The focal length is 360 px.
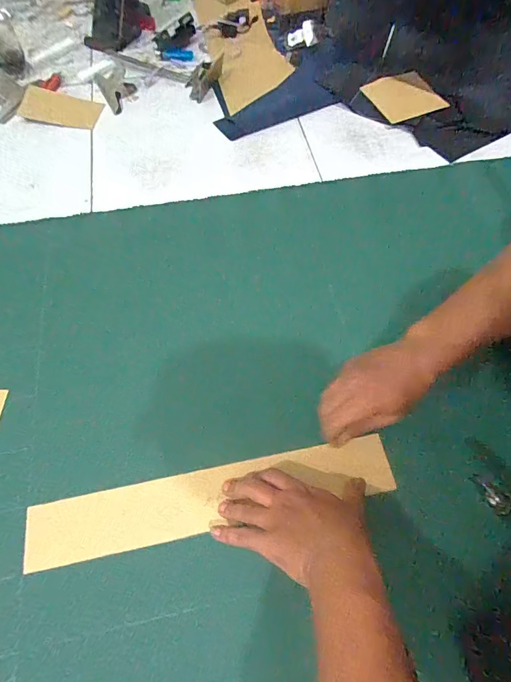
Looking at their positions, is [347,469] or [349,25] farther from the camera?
[349,25]

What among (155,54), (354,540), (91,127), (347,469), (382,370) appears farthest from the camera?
(155,54)

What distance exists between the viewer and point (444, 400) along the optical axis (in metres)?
0.398

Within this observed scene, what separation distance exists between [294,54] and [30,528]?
98.9cm

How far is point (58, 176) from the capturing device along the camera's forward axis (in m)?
0.637

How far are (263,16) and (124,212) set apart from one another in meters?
0.669

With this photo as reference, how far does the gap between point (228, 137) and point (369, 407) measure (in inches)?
22.18

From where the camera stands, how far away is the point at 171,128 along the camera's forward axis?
71.1 centimetres

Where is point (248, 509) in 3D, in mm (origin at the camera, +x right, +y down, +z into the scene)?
(-7, 174, 374)

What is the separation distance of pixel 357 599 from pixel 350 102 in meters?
0.792

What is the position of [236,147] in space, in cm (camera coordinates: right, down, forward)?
(-3.5, -36.1, 67.4)

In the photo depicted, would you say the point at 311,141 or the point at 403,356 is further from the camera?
the point at 311,141

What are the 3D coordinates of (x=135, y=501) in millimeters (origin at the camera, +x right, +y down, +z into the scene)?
(-135, 179, 405)

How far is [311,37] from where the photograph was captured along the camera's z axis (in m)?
0.777

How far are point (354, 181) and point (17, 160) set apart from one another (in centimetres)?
58.9

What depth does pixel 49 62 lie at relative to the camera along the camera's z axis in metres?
0.765

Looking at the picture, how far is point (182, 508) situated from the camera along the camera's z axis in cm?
40.5

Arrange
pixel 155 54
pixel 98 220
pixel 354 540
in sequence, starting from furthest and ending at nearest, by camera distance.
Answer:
pixel 155 54 > pixel 98 220 > pixel 354 540

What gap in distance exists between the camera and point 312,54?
2.636 feet

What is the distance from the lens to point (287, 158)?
68.8cm

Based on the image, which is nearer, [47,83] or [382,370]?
[382,370]

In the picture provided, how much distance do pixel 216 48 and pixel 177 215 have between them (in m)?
0.475

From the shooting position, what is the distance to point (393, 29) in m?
0.728
